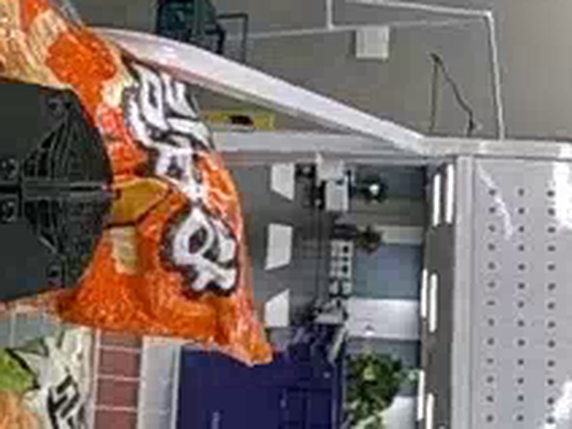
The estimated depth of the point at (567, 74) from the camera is 81.6 inches.
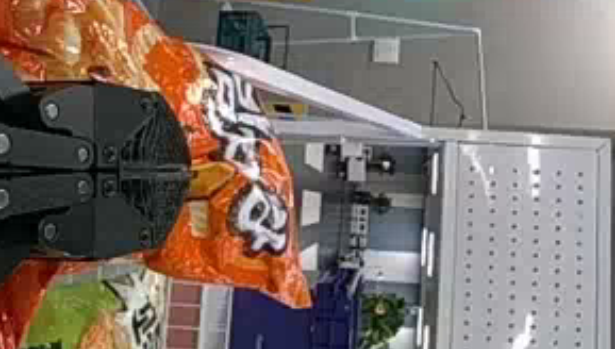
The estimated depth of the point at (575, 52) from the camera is 81.0 inches.
